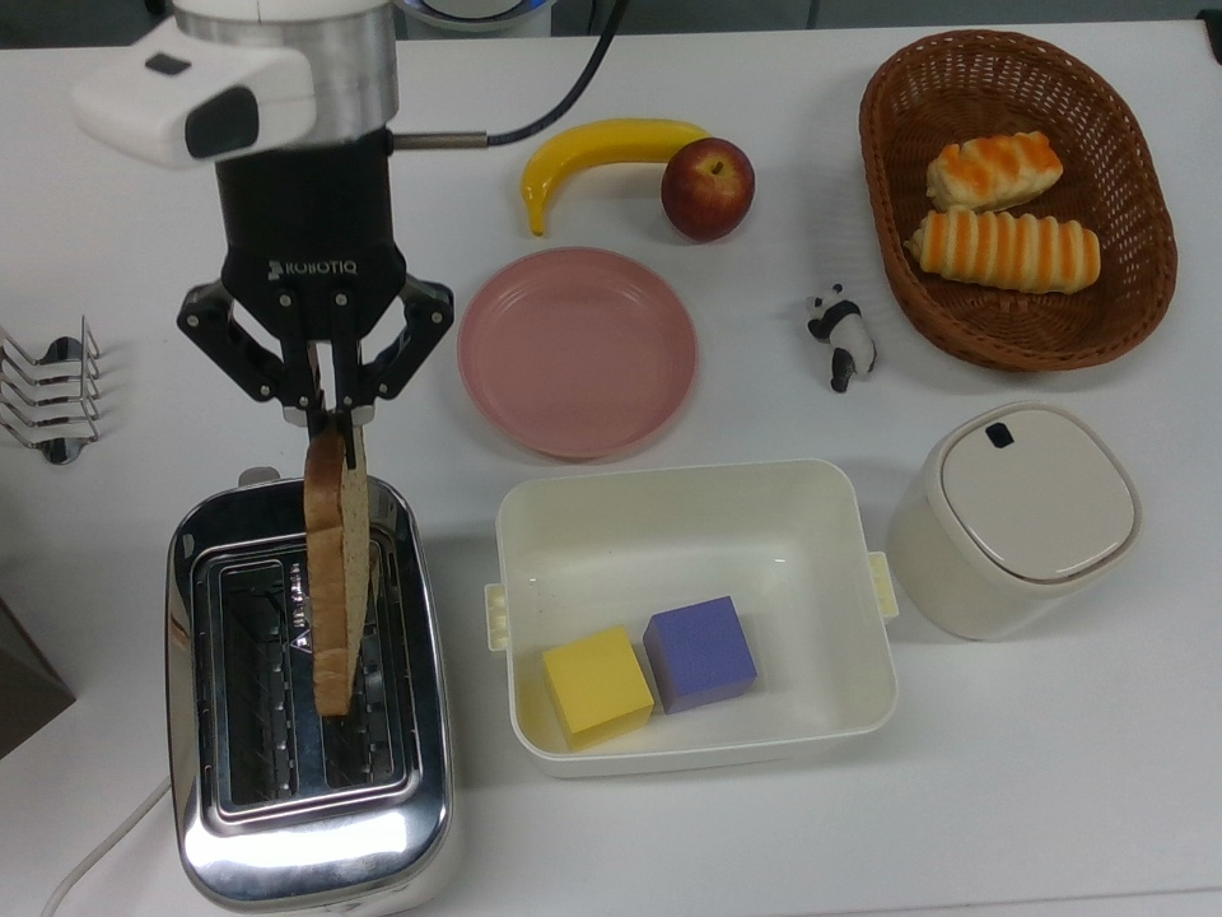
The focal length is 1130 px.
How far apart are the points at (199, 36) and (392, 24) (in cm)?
7.7
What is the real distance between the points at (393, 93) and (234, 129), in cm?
7.7
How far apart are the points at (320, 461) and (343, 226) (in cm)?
14.1
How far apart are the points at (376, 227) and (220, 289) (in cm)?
8.5
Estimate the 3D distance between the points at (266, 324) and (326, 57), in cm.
14.0
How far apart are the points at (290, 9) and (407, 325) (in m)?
0.163
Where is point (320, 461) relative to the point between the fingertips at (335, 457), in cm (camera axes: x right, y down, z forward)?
-0.5, 0.2, -1.3
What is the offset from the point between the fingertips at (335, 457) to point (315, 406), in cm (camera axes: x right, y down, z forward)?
-0.5, -2.5, -2.7
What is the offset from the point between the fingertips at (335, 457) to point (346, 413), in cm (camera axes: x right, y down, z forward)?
1.1, -2.2, -2.8
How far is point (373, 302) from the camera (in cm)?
53.2
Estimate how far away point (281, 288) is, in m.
0.518
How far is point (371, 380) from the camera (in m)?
0.561
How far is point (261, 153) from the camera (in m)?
0.476
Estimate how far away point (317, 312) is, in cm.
53.2
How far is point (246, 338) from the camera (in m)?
0.553
